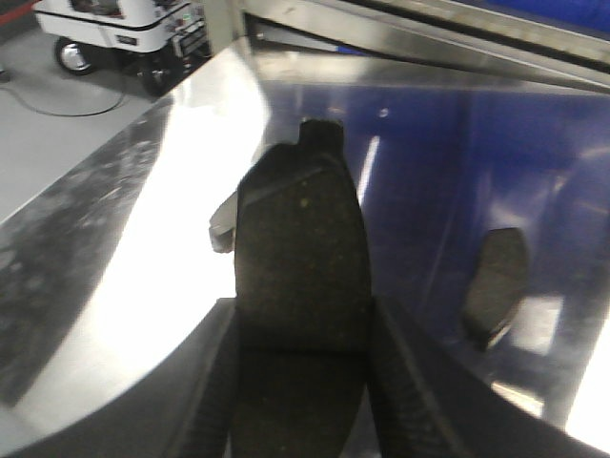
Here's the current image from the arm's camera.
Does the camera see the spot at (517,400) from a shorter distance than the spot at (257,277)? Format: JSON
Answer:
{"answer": false}
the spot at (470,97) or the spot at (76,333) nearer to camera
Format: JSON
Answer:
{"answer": "spot at (76,333)"}
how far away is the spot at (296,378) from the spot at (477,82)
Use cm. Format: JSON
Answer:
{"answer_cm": 53.2}
